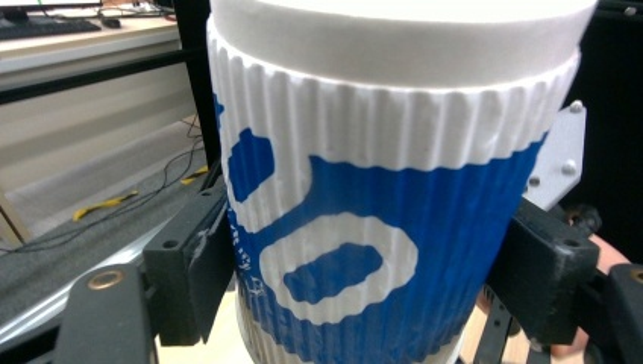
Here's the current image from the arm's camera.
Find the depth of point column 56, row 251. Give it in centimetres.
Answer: 128.6 centimetres
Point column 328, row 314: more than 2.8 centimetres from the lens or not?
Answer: Yes
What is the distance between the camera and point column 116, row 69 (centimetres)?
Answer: 101.9 centimetres
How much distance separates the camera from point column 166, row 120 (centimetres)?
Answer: 171.8 centimetres
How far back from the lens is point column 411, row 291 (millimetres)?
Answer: 61 millimetres
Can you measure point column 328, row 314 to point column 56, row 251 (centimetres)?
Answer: 162.5 centimetres
